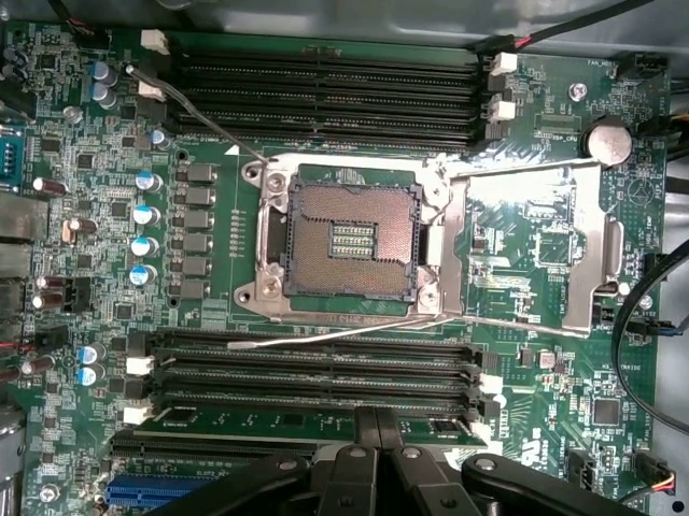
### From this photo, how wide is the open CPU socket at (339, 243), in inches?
3.0 in

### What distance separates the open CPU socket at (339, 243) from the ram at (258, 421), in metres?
0.084 m

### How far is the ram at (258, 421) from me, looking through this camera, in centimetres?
17.7 cm

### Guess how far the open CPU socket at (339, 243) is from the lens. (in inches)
7.5 in

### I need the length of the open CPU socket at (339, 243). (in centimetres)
14.0 cm

